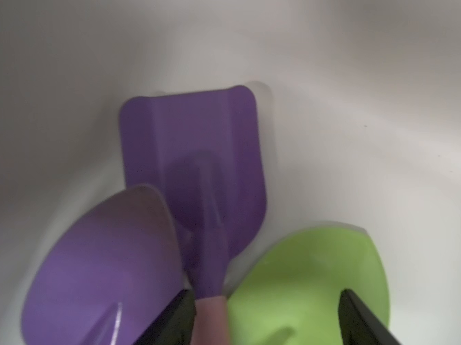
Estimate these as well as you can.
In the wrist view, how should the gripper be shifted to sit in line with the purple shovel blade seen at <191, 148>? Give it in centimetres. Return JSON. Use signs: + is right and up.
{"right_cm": -4.1, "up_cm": 4.0}
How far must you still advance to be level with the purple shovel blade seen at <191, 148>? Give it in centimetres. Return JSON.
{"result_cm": 5.8}
